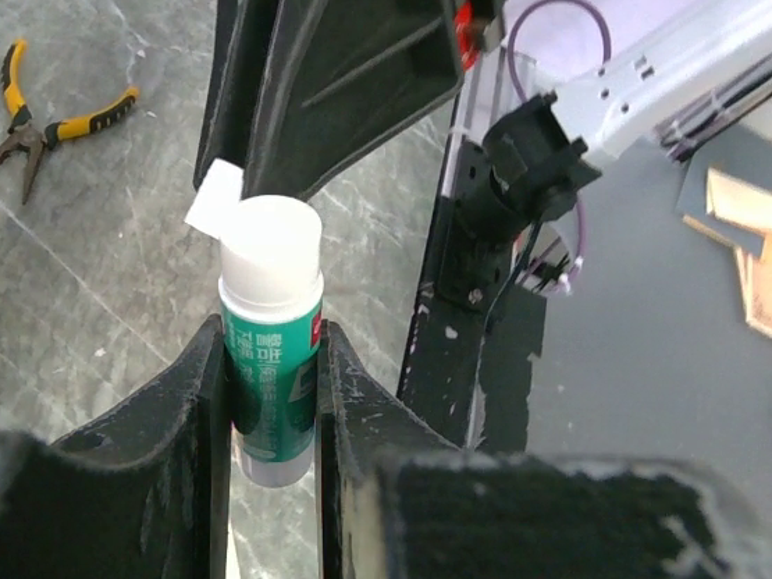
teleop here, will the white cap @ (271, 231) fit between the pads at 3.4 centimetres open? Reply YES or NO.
YES
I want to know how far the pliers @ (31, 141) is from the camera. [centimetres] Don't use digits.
forty-eight centimetres
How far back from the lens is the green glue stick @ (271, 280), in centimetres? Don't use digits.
ten centimetres
